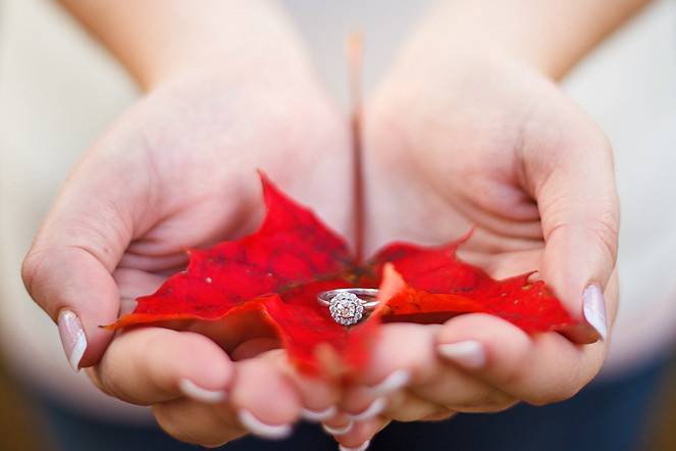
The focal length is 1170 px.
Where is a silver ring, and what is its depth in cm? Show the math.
Location: (349, 303)
Edge pixels: (317, 301), (377, 301)
Size in pixels = 377 − 317 = 60 px
Actual size ≈ 1.6 cm
Distance = focal length × actual size / size in pixels = 1170 × 1.6 / 60 = 31.2 cm
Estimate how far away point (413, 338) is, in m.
0.28
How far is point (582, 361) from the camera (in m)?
0.30
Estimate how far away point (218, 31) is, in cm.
43.2
